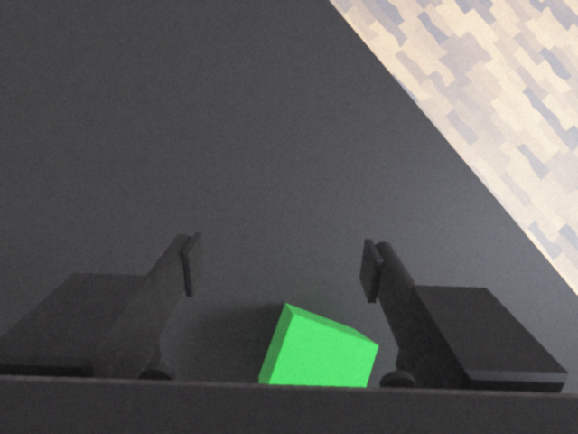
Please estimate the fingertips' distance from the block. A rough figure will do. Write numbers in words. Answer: Eight centimetres.
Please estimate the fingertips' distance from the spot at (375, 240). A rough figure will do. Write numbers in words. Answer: Thirteen centimetres.
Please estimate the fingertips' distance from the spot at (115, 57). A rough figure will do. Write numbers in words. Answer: Twenty-one centimetres.
